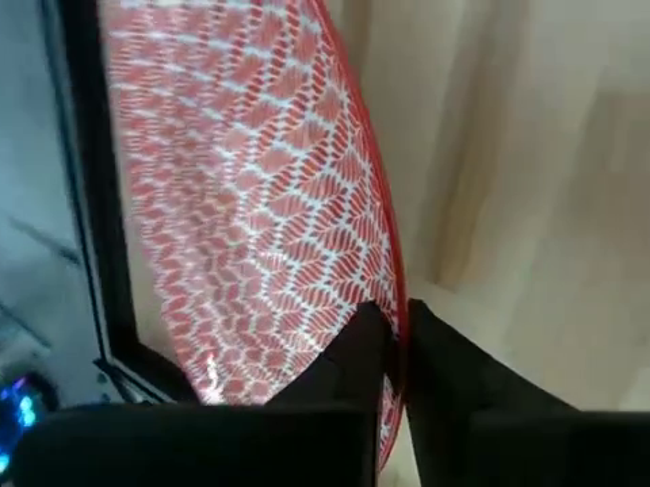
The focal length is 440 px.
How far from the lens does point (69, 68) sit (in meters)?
0.262

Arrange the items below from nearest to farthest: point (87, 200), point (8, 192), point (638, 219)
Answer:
point (638, 219)
point (87, 200)
point (8, 192)

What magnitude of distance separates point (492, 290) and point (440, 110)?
70mm

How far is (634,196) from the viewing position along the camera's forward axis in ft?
0.417

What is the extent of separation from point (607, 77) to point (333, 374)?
0.119m

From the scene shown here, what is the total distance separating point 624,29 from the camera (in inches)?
4.60

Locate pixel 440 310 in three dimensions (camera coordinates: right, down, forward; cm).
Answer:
(4.8, 2.8, 18.0)

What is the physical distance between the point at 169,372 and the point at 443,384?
0.989 feet

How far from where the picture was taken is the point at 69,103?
0.274m

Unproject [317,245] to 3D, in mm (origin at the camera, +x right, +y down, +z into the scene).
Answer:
(-2, 1, 139)

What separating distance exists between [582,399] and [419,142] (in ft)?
0.374

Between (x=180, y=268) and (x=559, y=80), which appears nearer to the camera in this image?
(x=559, y=80)

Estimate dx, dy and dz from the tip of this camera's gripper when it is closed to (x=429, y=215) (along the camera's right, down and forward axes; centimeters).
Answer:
(2.4, -3.1, 6.1)

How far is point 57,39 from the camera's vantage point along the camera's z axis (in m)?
0.259

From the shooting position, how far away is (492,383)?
0.064 metres

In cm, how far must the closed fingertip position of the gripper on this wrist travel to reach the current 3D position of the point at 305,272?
4.4

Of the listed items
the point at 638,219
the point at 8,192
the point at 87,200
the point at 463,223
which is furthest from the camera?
the point at 8,192

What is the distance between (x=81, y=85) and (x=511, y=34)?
0.244 m

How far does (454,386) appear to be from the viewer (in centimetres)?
6.4

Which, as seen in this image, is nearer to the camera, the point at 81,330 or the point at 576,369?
the point at 576,369

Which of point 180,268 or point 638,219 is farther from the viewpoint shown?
point 180,268

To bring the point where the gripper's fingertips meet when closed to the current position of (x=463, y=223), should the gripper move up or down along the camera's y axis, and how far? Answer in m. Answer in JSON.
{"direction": "up", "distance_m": 0.027}

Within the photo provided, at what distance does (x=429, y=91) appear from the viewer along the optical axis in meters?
0.153

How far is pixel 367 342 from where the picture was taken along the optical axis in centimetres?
8.0

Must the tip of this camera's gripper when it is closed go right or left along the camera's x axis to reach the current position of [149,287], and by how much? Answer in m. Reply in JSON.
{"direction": "left", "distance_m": 0.137}

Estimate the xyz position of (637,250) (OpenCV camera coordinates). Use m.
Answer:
(0.098, 0.002, 0.131)

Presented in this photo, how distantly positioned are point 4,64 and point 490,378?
38.3 cm
